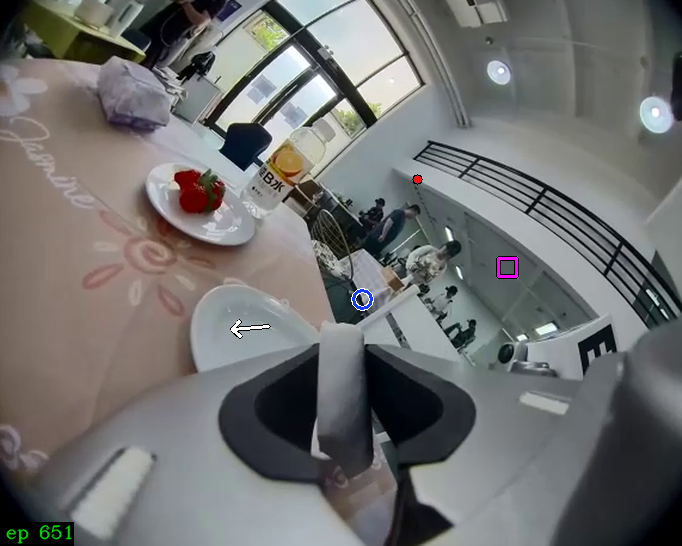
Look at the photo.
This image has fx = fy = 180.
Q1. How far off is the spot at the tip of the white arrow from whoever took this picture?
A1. Roughly 0.13 m.

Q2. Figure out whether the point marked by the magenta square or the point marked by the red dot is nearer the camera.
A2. The point marked by the magenta square.

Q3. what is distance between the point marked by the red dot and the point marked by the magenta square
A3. Roughly 2.81 m.

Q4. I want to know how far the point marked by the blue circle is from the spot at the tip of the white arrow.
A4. Roughly 1.48 m.

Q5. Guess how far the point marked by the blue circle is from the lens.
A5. Roughly 1.58 m.

